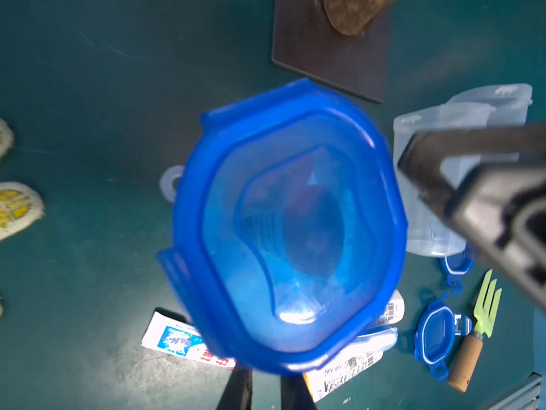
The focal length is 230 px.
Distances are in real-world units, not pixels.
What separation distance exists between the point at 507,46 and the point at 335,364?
51.1 centimetres

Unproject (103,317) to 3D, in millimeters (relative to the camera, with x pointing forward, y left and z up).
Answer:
(166, 131, -81)

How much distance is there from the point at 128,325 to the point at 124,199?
0.094 meters

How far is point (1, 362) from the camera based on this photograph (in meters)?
0.142

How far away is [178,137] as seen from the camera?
19.0 cm

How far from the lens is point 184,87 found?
19.2 cm

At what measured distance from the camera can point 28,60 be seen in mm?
152

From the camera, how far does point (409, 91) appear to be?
11.86 inches

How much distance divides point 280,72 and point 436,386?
1.542 feet

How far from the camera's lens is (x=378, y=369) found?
29.3 centimetres

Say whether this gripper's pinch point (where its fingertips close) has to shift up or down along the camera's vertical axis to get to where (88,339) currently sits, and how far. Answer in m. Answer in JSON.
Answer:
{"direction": "down", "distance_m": 0.037}

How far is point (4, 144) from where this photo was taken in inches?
5.59

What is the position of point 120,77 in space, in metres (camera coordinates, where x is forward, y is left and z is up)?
(0.173, 0.113, 0.088)

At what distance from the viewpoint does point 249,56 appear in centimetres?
21.5

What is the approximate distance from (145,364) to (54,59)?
0.220 m

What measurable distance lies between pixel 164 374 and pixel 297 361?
0.174 meters

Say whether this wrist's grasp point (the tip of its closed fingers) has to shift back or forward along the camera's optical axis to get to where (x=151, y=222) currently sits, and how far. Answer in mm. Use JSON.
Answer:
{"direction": "forward", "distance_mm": 90}

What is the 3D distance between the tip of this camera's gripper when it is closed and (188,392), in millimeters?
160

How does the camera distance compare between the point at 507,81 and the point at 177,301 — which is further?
the point at 507,81

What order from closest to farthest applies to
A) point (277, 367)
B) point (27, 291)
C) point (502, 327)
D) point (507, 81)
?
point (277, 367)
point (27, 291)
point (507, 81)
point (502, 327)

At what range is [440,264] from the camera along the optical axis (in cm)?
34.0

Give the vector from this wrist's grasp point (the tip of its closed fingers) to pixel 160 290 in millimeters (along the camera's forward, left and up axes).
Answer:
(93, 91, -9)

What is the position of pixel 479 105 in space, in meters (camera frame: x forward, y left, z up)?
(0.236, -0.198, 0.088)

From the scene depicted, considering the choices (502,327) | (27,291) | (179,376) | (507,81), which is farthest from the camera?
(502,327)

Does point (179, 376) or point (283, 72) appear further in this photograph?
point (283, 72)

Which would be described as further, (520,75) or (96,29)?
(520,75)

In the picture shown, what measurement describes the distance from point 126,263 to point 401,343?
13.83 inches
